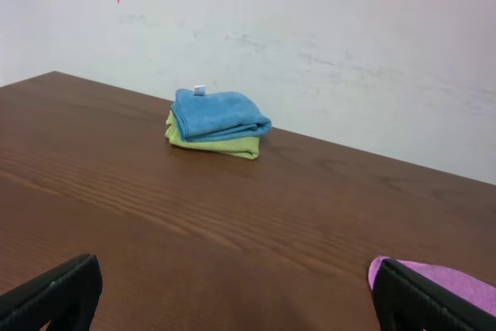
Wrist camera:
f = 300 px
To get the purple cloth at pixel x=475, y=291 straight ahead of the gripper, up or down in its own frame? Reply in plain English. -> It's down.
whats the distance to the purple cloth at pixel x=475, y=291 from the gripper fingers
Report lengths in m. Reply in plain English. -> Approximately 0.372 m.
